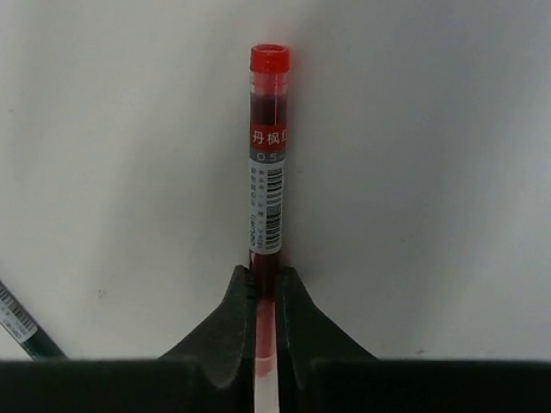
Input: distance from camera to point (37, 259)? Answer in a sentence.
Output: Along the camera's viewing axis, point (37, 259) is 18.4 cm out.
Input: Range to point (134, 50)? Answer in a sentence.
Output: The distance from the camera to point (134, 50) is 12.8 cm.
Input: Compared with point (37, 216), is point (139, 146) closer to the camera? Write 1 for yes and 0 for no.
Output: 1
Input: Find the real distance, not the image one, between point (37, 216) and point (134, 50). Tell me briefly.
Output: Straight-line distance, point (37, 216) to point (134, 50): 8.1 cm.
